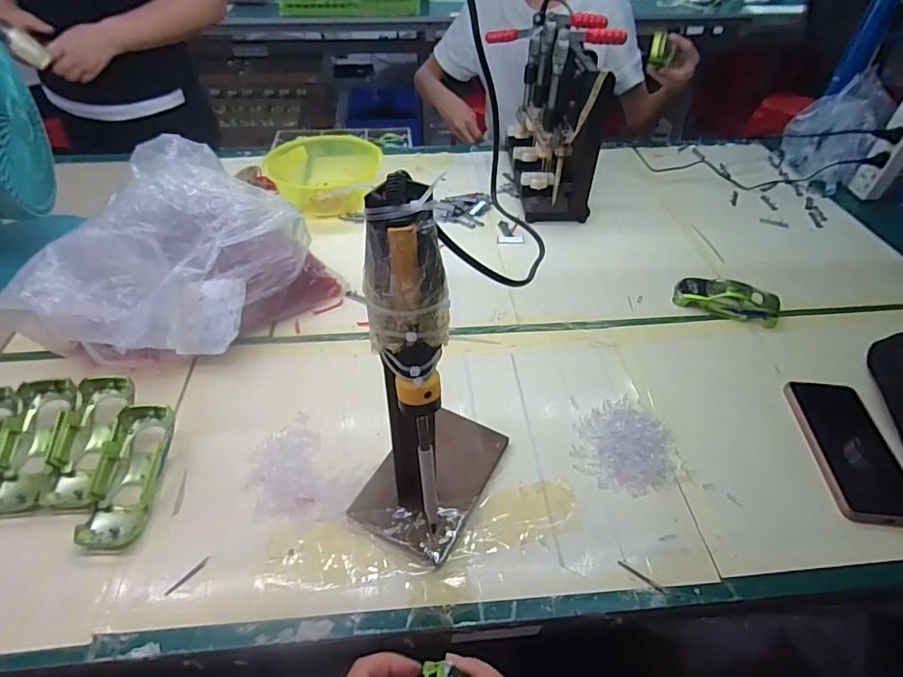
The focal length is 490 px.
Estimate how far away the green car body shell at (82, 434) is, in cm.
50.0
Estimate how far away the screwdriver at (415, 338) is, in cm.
37.7
